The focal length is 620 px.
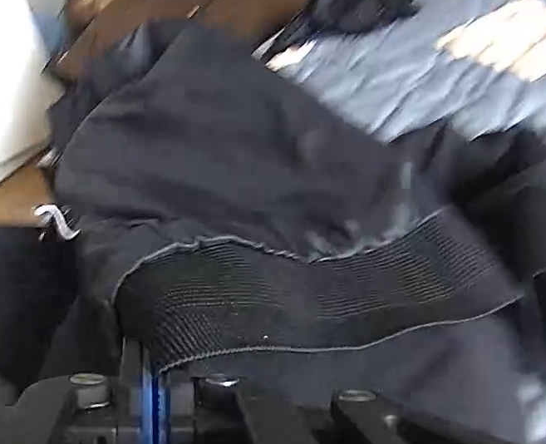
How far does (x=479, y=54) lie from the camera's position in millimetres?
639

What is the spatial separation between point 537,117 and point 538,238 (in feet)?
0.928

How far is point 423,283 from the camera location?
0.262m

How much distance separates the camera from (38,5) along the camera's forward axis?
192.5cm

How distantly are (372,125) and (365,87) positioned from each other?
0.087 metres

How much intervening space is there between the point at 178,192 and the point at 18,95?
157.3 cm

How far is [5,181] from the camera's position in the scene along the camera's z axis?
1742mm

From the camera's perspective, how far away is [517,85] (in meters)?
0.564

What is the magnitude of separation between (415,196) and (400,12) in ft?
1.876

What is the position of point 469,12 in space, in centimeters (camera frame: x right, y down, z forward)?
(26.3, -26.2, 74.4)

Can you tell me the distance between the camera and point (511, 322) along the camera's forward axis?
0.265 meters

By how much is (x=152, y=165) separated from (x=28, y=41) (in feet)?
5.127

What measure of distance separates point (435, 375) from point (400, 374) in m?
0.014

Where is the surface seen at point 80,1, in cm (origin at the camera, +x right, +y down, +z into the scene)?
(-37.1, -44.0, 113.6)

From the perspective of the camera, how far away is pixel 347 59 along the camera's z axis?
0.715m

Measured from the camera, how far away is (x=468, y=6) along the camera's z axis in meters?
0.767

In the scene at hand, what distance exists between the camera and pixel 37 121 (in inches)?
68.93

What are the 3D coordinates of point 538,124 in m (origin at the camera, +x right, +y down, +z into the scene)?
(0.233, -0.081, 0.499)
